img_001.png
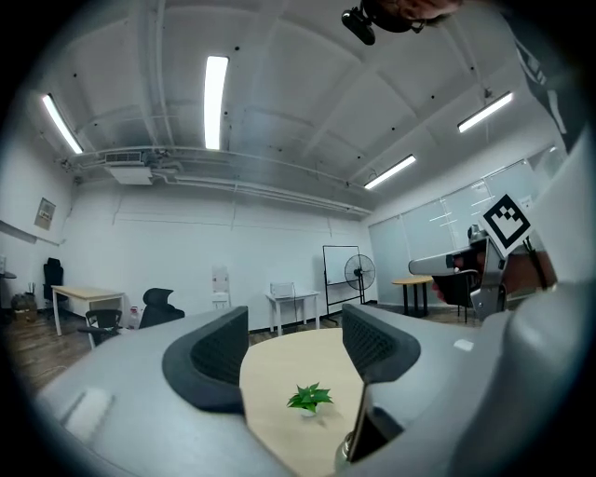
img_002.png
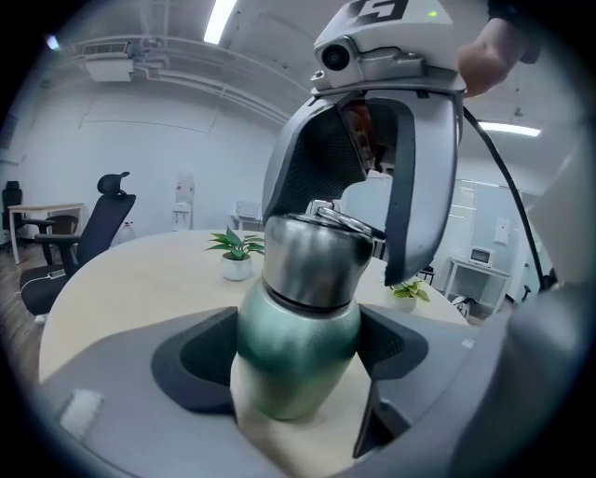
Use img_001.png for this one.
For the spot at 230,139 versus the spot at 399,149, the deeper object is the spot at 399,149.
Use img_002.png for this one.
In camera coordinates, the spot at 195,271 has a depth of 0.8 feet.
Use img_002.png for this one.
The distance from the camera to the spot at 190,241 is 1.4 feet.
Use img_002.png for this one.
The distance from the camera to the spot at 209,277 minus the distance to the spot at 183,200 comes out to -5.0 feet.
